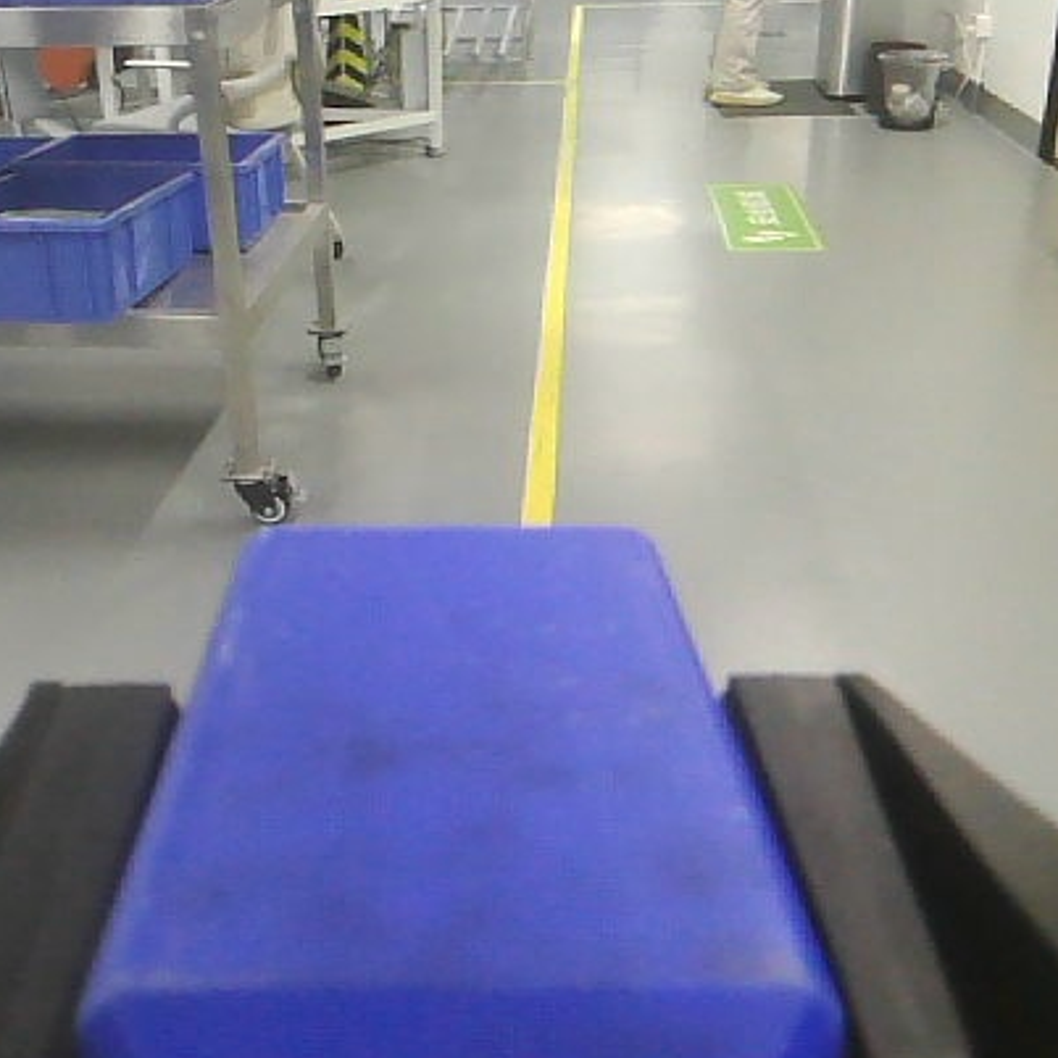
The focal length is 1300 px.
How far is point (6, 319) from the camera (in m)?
2.035
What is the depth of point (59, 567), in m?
2.074
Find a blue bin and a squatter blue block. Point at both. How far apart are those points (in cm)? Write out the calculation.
Blue bin: pixel (43, 243), depth: about 197.6 cm
Squatter blue block: pixel (459, 848), depth: about 8.3 cm
Difference in the image plane: about 67.4 cm
Depth difference = 197.6 - 8.3 = 189.3 cm
Straight-line distance = sqrt(difference in the image plane^2 + depth difference^2) = sqrt(67.4^2 + 189.3^2) = 200.9 cm
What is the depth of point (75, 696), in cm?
10.2
